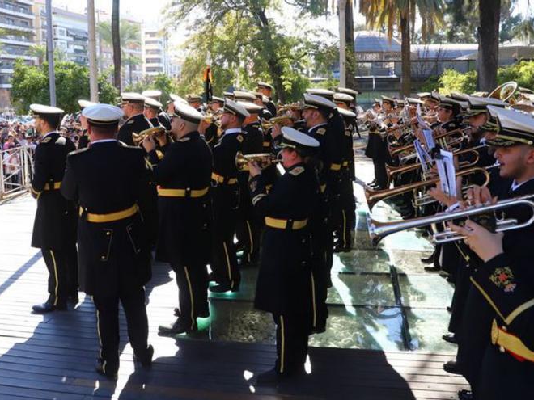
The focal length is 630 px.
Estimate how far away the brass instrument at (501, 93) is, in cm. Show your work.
Edge pixels: (489, 94), (514, 101)
True span ~ 30.9 cm
Apparent span = sqrt((514 - 489)**2 + (101 - 94)**2) = 26 px
Depth = focal length * true span / apparent span = 630 * 30.9 / 26 = 748.7 cm
